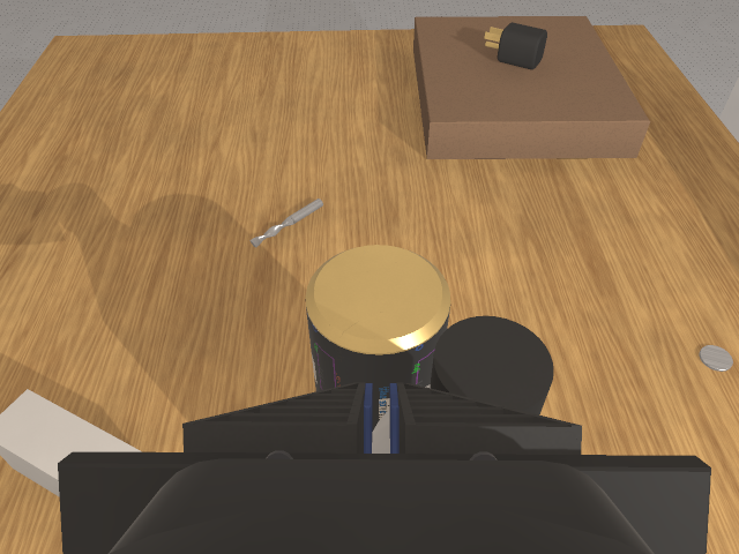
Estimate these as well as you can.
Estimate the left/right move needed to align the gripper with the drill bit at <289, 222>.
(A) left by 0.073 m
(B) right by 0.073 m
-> (A)
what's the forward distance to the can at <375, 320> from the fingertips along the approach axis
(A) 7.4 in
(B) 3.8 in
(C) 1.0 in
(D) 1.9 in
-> (B)
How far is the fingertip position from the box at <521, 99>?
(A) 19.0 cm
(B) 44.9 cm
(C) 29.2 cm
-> (B)
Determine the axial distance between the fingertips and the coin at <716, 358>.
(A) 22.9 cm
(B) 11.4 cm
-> (A)
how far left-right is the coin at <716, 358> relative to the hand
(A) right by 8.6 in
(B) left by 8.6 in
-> (A)
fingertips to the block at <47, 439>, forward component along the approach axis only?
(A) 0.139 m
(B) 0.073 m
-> (A)
